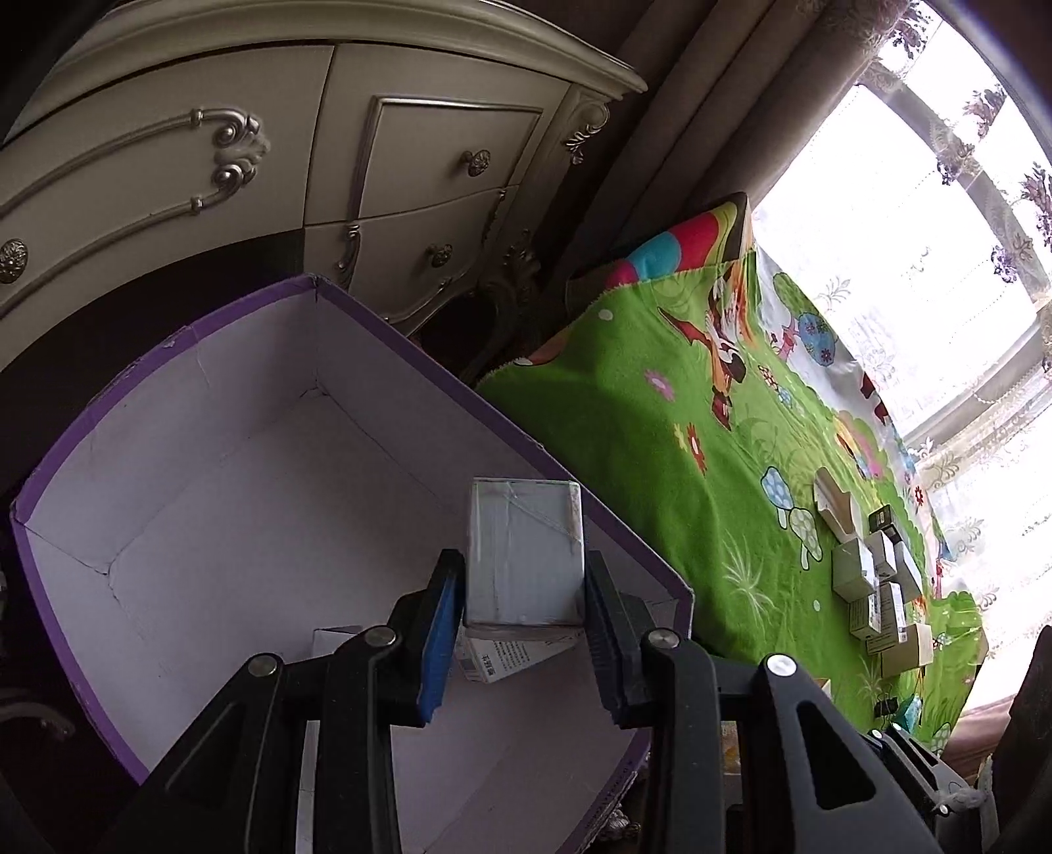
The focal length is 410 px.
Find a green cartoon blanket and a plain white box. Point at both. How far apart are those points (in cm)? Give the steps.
Green cartoon blanket: pixel (699, 395), depth ≈ 28.5 cm
Plain white box: pixel (527, 535), depth ≈ 11.0 cm
Gap in the image plane ≈ 15.1 cm
Depth gap = 28.5 - 11.0 = 17.5 cm
Total distance = sqrt(gap in the image plane^2 + depth gap^2) = sqrt(15.1^2 + 17.5^2) = 23.1 cm
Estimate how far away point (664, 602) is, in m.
0.206
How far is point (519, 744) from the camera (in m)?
0.216
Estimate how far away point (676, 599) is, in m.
0.200
